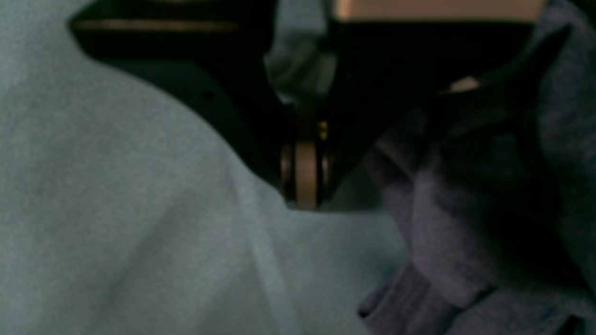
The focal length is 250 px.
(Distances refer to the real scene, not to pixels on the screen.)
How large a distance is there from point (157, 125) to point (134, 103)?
0.01 m

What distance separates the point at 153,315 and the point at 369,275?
3.94 inches

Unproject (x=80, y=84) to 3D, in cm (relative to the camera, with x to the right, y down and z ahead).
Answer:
(-8.3, -3.2, 9.8)

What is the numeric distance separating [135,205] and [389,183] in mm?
112

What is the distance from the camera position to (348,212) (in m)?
0.12

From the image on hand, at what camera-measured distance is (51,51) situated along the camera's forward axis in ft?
0.31

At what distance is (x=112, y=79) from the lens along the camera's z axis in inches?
3.93

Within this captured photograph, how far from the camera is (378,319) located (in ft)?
0.41

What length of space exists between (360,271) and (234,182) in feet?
0.25

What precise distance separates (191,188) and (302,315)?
0.263ft

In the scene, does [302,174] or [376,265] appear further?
[376,265]

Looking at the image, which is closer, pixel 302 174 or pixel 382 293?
pixel 302 174

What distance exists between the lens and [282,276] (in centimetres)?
12.0

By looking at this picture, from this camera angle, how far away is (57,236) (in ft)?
0.33

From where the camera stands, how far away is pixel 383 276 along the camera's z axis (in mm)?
131

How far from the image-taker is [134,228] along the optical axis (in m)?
0.11

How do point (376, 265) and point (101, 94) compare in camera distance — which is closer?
point (101, 94)

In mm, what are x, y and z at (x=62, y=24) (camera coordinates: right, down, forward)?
(-89, -54, 95)

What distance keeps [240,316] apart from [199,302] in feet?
0.06

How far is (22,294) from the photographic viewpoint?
99 millimetres

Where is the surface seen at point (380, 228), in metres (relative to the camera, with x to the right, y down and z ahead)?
(0.042, 0.031, 0.128)
